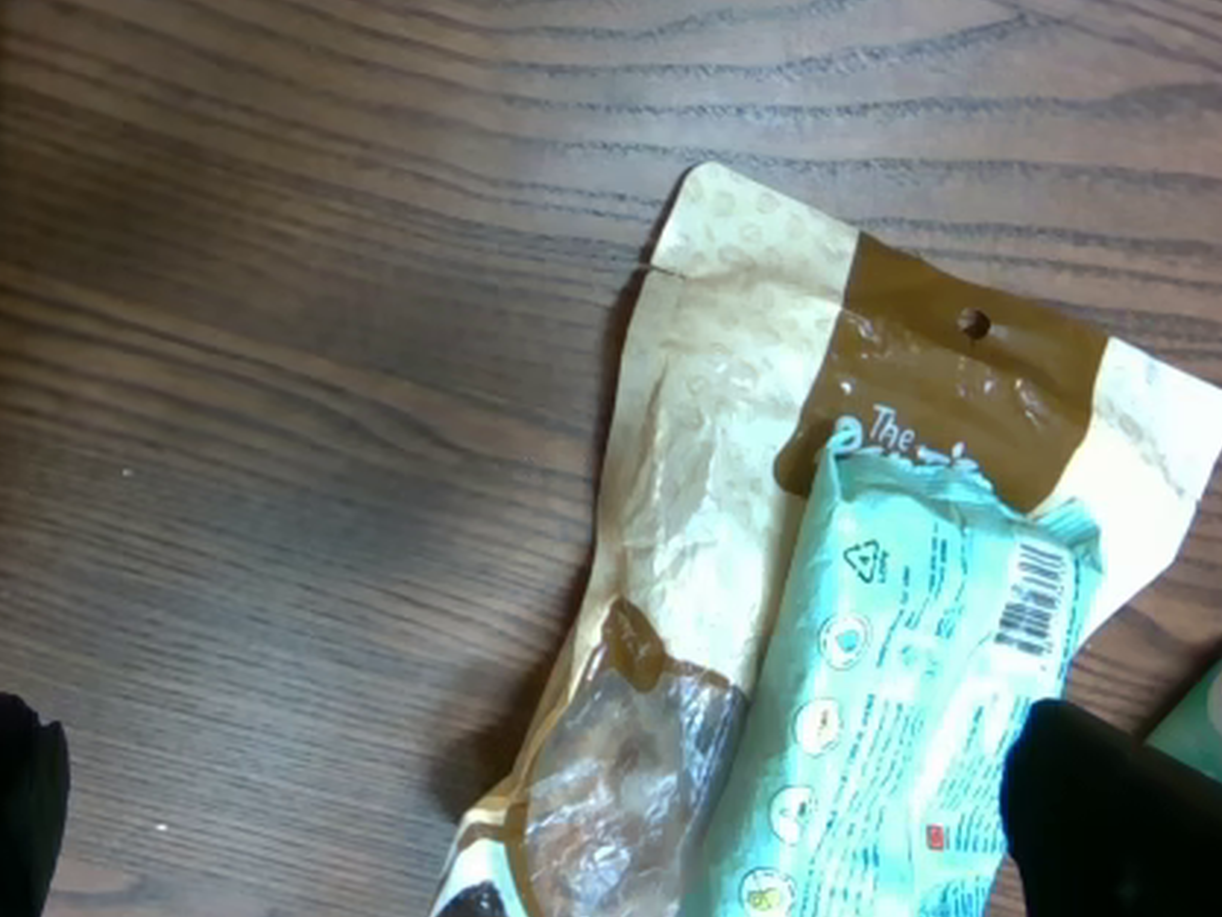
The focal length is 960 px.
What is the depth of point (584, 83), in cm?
21.5
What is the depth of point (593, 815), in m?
0.221
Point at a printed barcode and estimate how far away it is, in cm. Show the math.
Location: (1035, 593)
Opposite edges: (1021, 649), (1045, 550)
Size in pixels = sqrt((1045 - 1021)**2 + (649 - 550)**2) = 102 px
Actual size ~ 2.3 cm
Distance = focal length * actual size / size in pixels = 960 * 2.3 / 102 = 21.6 cm
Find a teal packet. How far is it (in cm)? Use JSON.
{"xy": [939, 587], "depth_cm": 20.5}
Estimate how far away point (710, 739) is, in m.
0.211
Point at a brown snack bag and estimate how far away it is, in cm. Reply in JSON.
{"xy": [807, 338], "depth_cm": 21.4}
